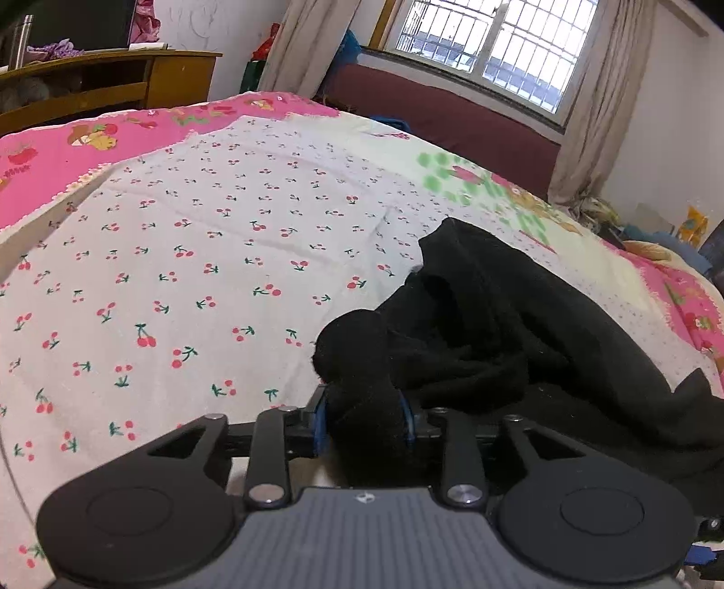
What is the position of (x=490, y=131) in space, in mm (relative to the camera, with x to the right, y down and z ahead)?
(778, -1124, 1768)

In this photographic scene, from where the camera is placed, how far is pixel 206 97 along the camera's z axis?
1.122m

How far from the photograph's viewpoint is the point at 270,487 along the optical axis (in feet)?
0.200

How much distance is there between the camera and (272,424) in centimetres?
9.0

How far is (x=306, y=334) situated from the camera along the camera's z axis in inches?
8.01

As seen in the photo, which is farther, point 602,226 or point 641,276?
point 602,226

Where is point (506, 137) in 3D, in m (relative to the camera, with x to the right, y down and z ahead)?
(0.881, -1.090, 1.757)

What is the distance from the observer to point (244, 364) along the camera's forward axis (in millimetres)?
174

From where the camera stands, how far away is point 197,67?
3.231ft

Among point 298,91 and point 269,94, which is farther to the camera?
point 298,91

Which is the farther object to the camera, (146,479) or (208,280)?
(208,280)

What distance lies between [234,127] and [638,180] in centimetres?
250.2

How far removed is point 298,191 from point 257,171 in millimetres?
65

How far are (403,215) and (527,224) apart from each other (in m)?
0.374

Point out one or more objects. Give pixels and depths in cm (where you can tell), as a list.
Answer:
- cherry-print bedsheet (204,254): 22.9 cm
- barred window (489,45)
- wooden desk (113,86)
- maroon bench (453,123): 180.1 cm

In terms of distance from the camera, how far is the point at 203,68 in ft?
3.327

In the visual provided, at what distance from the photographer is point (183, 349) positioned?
0.548 feet

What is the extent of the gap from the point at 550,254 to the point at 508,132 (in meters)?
1.660
